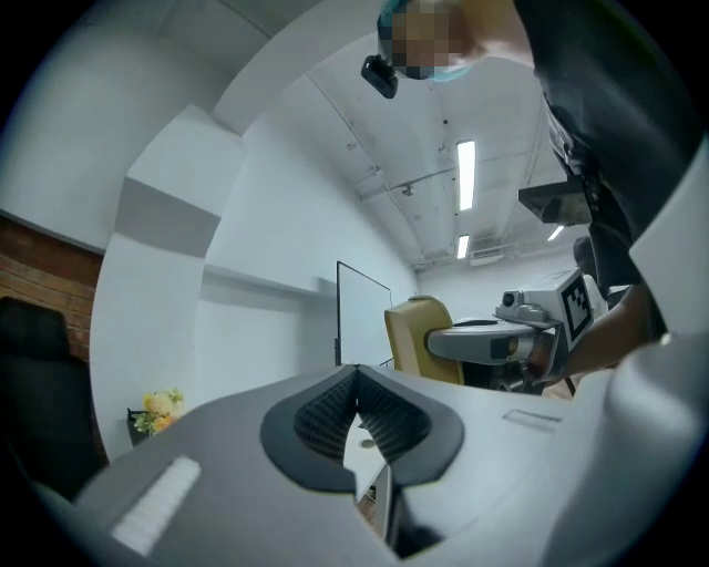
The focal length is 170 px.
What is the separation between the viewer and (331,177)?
157.9 cm

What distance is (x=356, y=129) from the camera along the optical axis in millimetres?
1344

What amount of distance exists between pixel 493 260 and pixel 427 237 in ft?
7.565

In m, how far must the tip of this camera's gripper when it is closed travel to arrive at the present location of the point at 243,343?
0.968

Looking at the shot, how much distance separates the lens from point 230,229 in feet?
2.254

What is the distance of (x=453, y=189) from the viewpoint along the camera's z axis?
2170 mm

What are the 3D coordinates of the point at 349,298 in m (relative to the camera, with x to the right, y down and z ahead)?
(-0.033, 0.114, 1.249)

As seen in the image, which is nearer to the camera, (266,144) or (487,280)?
(266,144)

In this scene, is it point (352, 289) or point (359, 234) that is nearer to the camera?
point (352, 289)

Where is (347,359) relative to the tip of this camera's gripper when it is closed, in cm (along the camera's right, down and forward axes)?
(-5.4, 47.4, 99.0)

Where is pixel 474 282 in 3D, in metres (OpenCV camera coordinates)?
(3.314, -0.010, 4.032)

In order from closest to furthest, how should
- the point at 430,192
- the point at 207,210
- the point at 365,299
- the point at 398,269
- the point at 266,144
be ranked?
the point at 207,210
the point at 266,144
the point at 365,299
the point at 430,192
the point at 398,269

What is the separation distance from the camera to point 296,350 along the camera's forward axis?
3.641 feet

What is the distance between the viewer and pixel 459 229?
3152 millimetres

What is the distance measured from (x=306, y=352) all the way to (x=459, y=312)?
430.8 centimetres

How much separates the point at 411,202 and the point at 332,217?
1604 millimetres

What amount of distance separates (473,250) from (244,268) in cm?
484.7

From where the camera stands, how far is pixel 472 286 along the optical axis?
4.047 m

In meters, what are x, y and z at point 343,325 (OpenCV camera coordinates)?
(-0.069, 0.289, 1.135)

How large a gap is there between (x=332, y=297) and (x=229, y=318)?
0.923 m

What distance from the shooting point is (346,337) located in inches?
44.57

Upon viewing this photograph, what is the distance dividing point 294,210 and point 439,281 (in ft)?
14.644

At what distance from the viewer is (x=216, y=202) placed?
49.1cm

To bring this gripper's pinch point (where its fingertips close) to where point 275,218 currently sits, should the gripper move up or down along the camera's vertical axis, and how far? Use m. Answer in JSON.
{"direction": "up", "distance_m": 0.450}

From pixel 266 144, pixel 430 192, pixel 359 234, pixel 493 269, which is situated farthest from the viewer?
pixel 493 269

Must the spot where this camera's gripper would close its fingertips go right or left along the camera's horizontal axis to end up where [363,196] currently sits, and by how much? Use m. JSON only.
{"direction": "right", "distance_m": 0.128}

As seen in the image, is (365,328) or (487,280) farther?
(487,280)
